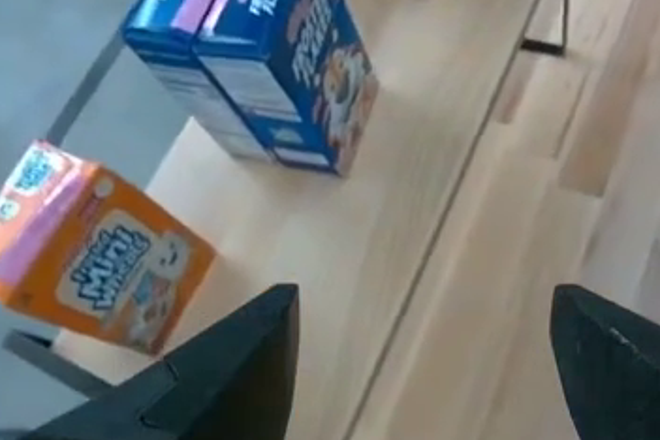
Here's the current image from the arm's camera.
Prompt: Give me the range from the camera to the blue box at (260, 44). [millimetres]
Response: Its depth is about 270 millimeters.

Prompt: Give me the range from the camera to the orange box at (81, 249). [millimetres]
Response: Its depth is about 273 millimeters.

Prompt: what sideways move puts the gripper in line with the orange box at (81, 249)? [millimetres]
Response: About 144 millimeters to the left, I think.

Prompt: As the gripper's camera sees it, which way, up or down, to aim at the blue box at (260, 44)?
Response: The gripper should go up.

Prompt: The blue box at (260, 44) is on the left or the right of the end effector?
Response: Left.

